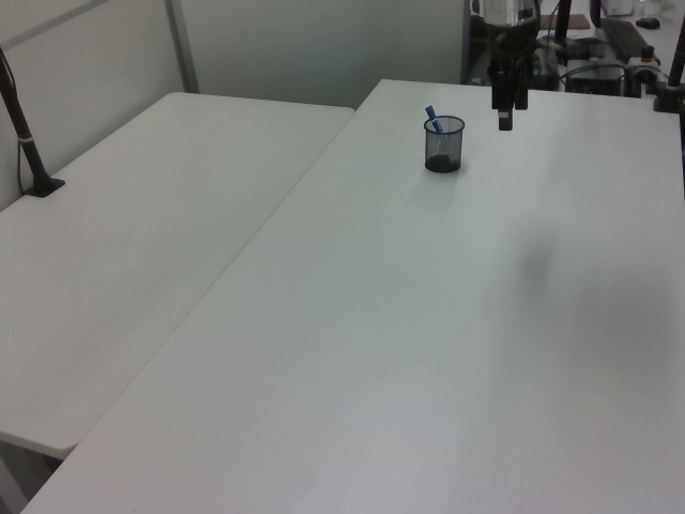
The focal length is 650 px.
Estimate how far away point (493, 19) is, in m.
1.001
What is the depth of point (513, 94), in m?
1.048
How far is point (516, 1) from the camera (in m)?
0.972
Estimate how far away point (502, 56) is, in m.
1.029
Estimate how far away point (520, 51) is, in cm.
101.9
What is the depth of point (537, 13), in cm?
99.7
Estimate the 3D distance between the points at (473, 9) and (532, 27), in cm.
11.5
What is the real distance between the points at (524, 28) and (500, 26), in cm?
3.7
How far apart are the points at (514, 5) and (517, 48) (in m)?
0.067
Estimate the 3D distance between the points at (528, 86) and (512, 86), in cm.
7.6
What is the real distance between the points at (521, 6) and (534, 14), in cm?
2.8
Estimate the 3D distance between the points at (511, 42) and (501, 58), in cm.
2.9
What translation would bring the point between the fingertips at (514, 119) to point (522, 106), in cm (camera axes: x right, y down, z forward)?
2.2, -2.8, 2.6
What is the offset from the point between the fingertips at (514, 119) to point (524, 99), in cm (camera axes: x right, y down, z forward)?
2.3, -3.9, 1.7
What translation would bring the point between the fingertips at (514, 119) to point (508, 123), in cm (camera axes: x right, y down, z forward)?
-2.1, 1.7, -4.6
